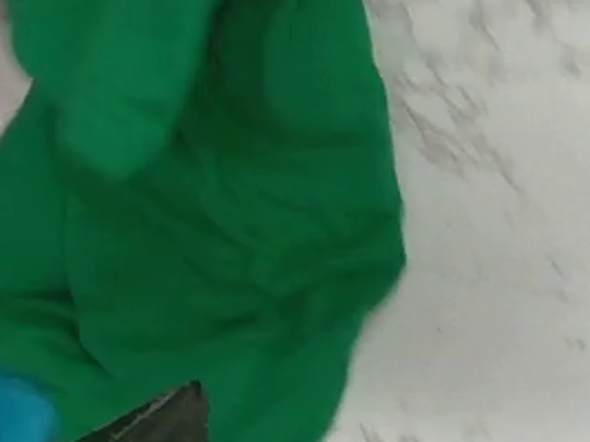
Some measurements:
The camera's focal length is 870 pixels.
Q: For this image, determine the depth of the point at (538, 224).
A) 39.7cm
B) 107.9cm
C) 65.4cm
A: A
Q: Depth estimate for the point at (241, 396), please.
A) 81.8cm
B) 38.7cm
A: B
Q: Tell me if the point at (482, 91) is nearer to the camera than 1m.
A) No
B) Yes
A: B
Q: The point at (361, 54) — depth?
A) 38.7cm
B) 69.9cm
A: A
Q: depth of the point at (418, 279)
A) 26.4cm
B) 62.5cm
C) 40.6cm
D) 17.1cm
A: C
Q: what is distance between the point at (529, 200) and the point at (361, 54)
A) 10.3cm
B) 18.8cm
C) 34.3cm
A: A
